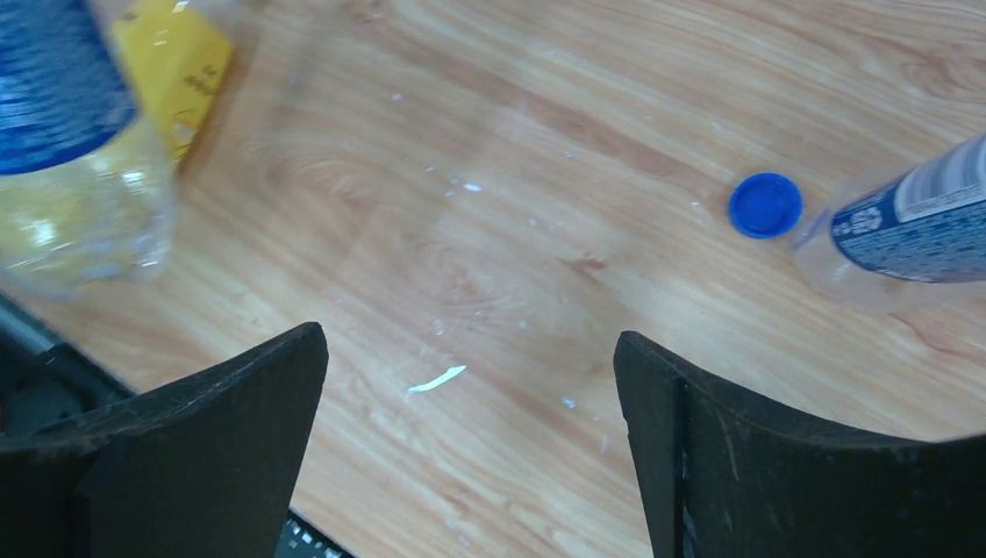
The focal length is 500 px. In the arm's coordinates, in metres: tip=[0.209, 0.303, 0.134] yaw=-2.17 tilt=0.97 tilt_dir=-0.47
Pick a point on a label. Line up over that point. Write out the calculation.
Label: at (66, 101)
Where the gripper would land: (522, 327)
Gap right in the picture ~ -0.119 m
Gap up in the picture ~ 0.074 m
Picture right, in the arm's axes = (cos(yaw), sin(yaw)) = (cos(-2.17), sin(-2.17)) = (-0.564, -0.826)
Picture up, in the arm's axes = (-sin(yaw), cos(yaw)) = (0.826, -0.564)
Move = gap right * picture right + gap up * picture up = -0.119 * (-0.564, -0.826) + 0.074 * (0.826, -0.564) = (0.128, 0.057) m
New position = tip + move = (0.209, 0.303) + (0.128, 0.057) = (0.337, 0.360) m
Length of the move = sqrt(0.128**2 + 0.057**2) = 0.140 m
Already lined up (within 0.02 m)? 0.140 >= 0.02, so no
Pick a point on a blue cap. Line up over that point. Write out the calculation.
Blue cap: at (765, 202)
Where the gripper would land: (522, 327)
Gap right in the picture ~ 0.120 m
Gap up in the picture ~ 0.060 m
Picture right, in the arm's axes = (cos(yaw), sin(yaw)) = (cos(-2.17), sin(-2.17)) = (-0.564, -0.826)
Picture up, in the arm's axes = (-sin(yaw), cos(yaw)) = (0.826, -0.564)
Move = gap right * picture right + gap up * picture up = 0.120 * (-0.564, -0.826) + 0.060 * (0.826, -0.564) = (-0.018, -0.133) m
New position = tip + move = (0.209, 0.303) + (-0.018, -0.133) = (0.191, 0.170) m
Length of the move = sqrt((-0.018)**2 + (-0.133)**2) = 0.134 m
Already lined up (within 0.02 m)? 0.134 >= 0.02, so no
